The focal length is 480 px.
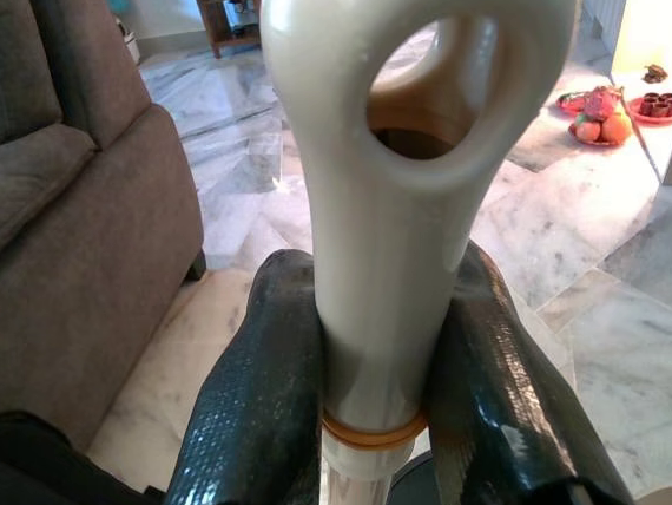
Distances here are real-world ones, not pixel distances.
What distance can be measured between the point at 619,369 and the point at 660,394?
7.0 centimetres

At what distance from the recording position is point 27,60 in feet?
2.52

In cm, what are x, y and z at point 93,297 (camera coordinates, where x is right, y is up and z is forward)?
(-41.2, -7.7, 81.7)

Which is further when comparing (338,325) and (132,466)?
(132,466)

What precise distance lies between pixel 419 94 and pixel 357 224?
0.068ft

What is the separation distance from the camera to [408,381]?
79 millimetres

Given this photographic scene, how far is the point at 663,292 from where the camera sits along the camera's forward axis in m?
0.97

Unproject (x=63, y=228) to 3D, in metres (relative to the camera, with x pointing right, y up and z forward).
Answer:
(-0.443, 0.039, 0.778)

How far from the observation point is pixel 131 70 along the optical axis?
0.92m

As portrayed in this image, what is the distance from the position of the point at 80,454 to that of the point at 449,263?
0.82 m

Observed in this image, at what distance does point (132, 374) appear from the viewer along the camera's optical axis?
41.75 inches

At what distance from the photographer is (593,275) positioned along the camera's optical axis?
1034mm

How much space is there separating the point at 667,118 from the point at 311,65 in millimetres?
1614

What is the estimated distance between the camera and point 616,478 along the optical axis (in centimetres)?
6.3

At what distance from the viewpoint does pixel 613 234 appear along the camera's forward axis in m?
1.11

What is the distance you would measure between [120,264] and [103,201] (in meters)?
0.12

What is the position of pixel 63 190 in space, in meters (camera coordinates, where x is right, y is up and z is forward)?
(-0.449, 0.102, 0.789)

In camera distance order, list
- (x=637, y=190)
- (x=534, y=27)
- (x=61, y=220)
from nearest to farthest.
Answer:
(x=534, y=27) < (x=61, y=220) < (x=637, y=190)

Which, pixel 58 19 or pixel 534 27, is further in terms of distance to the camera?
pixel 58 19

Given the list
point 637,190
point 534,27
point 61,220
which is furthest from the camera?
point 637,190

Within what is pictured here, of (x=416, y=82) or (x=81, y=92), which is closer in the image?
(x=416, y=82)

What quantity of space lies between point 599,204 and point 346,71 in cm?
131.3

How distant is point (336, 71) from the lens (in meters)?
0.06
